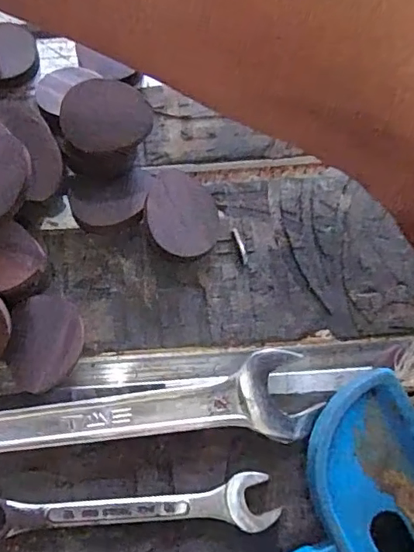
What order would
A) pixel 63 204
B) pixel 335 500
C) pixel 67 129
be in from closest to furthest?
pixel 335 500
pixel 67 129
pixel 63 204

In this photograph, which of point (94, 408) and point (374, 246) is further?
point (374, 246)

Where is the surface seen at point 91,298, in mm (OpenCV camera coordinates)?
(-56, 11, 249)

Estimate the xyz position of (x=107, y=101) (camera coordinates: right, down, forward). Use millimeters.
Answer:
(-48, -83, 246)

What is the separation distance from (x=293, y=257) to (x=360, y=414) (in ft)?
0.27

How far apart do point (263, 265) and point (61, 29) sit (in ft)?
0.48

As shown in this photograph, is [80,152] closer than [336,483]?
No

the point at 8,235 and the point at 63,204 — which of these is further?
the point at 63,204

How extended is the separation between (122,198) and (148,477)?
13.3 cm

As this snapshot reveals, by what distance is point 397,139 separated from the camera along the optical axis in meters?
0.11

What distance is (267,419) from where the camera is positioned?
23.5 centimetres

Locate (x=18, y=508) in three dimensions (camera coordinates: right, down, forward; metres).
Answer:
(-0.081, 0.101, 0.213)

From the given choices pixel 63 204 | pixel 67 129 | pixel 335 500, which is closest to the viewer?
pixel 335 500

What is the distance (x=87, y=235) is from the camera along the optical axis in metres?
0.26

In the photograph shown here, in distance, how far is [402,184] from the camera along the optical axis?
0.396 ft

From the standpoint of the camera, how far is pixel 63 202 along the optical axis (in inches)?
10.47

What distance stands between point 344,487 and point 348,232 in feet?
0.40

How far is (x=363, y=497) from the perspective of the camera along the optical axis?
22.0 cm

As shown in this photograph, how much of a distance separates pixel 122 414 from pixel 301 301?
102 mm

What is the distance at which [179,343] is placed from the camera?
9.79 inches

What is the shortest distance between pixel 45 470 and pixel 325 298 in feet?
0.51

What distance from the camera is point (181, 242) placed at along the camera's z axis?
251mm

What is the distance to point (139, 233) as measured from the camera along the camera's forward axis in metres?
0.26
